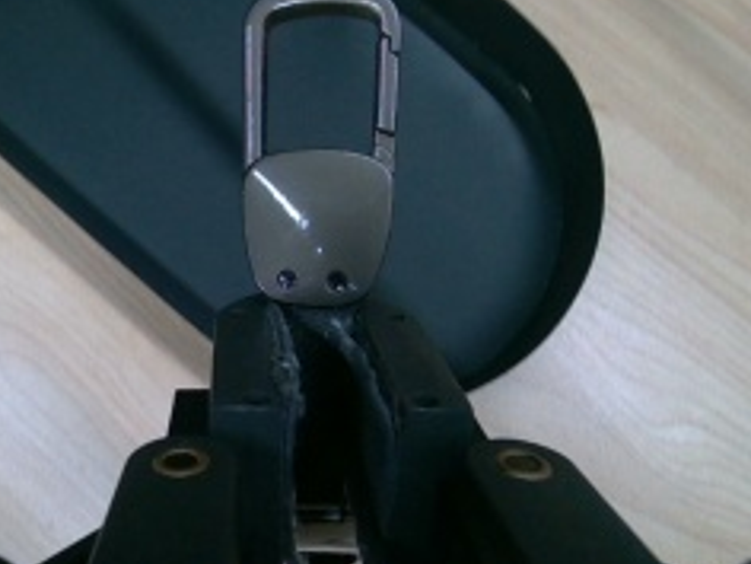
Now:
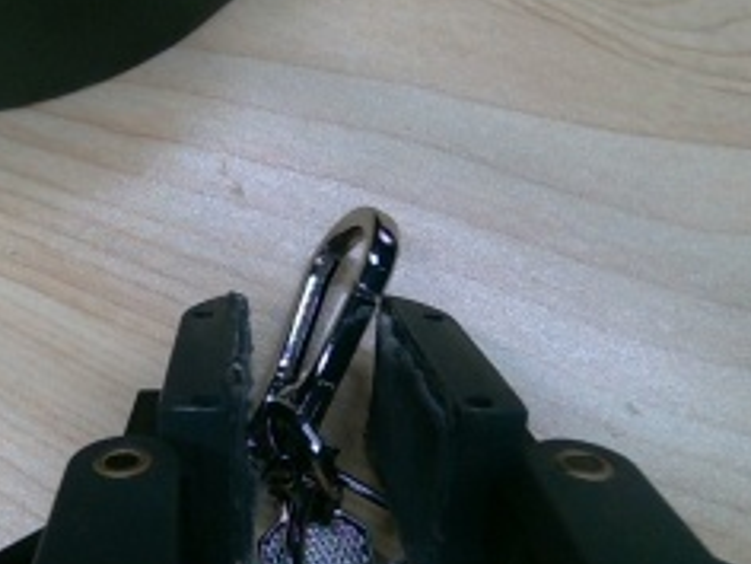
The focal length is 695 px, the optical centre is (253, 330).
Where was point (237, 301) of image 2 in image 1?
on the gripper
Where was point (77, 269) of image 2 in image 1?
hidden
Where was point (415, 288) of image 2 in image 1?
hidden
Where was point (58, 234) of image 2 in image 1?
hidden
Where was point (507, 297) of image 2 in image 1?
out of view
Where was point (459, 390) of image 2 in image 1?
on the gripper
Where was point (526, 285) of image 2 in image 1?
out of view
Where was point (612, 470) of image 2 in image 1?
on the gripper
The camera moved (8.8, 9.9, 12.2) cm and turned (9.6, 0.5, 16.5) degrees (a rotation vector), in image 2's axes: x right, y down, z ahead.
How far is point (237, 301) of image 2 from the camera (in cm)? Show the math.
In image 1: it moves with the camera, so can't triangulate
Depth: about 9.7 cm
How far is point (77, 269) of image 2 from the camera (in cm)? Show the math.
In image 1: hidden, so can't triangulate
Depth: about 11.8 cm
